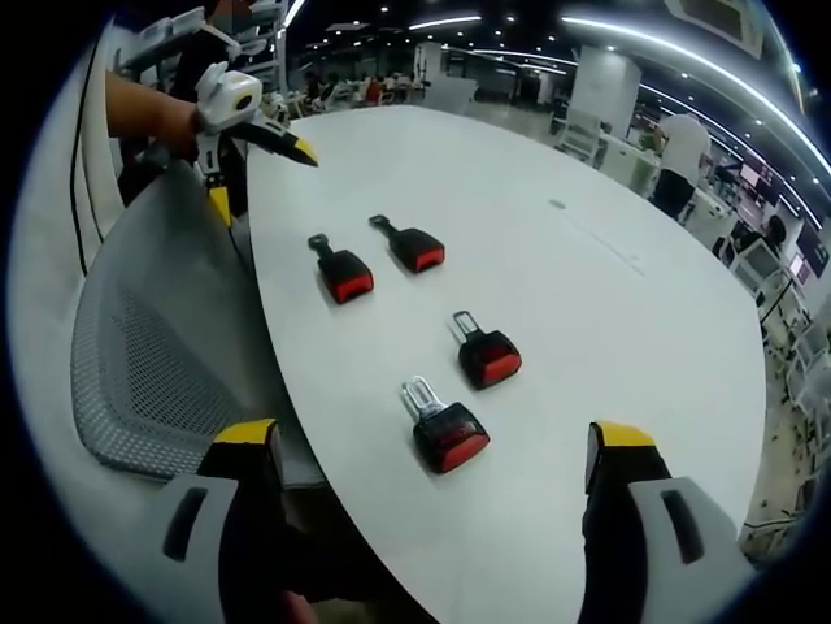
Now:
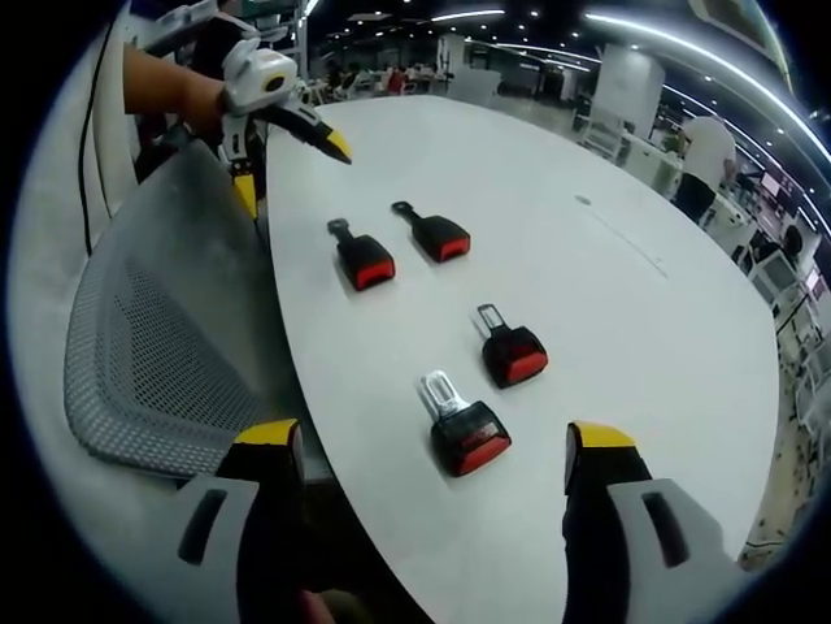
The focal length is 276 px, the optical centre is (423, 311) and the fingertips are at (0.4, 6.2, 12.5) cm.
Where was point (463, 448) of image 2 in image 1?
[443, 446]
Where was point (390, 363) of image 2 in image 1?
[372, 371]
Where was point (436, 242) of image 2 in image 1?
[412, 254]
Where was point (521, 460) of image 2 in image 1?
[501, 456]
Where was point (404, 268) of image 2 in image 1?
[382, 280]
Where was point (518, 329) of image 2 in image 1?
[492, 333]
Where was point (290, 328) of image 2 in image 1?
[275, 341]
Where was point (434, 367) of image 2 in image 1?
[413, 372]
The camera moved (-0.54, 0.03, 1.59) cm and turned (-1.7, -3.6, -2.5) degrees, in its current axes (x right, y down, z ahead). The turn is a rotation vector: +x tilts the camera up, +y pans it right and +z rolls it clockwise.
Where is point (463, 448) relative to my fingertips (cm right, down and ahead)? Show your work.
Match in image 1: (443, 446)
Lens distortion: small
With the camera's turn undone = (443, 446) rotated by (1.7, 3.6, 2.5) degrees = (454, 438)
Disparity in y = 438 − 448 = -10 px
Pixels from centre = 438 − 311 = 127 px
Depth = (focal length × move down − pixels from centre × move ahead) / disparity = (276 × 0.03 − 127 × 1.59) / (-10) = (8.28 − 201.93) / (-10) = -193.65 / (-10) = 19.4 cm
Right of the camera ≈ 3.1 cm
Down from the camera ≈ 10.6 cm
Offset = (right, down, depth) − fingertips = (3.1, 10.6, 19.4) − (0.4, 6.2, 12.5) = (2.7, 4.4, 6.9) cm
Would closing now pinch that exact spot? no
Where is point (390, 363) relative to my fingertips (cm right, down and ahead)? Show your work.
Match in image 1: (372, 371)
Lens distortion: small
With the camera's turn undone = (372, 371) rotated by (1.7, 3.6, 2.5) degrees = (388, 360)
Disparity in y = 360 − 363 = -3 px, too small to triangulate
Depth by eye ≈ 25.8 cm
Right of the camera = (x − centre x) × depth / focal length = (390 − 423) × 25.8 / 276 = -3.1 cm
Down from the camera = (y − centre y) × depth / focal length = (363 − 311) × 25.8 / 276 = 4.9 cm
Offset = (right, down, depth) − fingertips = (-3.1, 4.9, 25.8) − (0.4, 6.2, 12.5) = (-3.5, -1.3, 13.3) cm
Would closing now pinch that exact spot? no
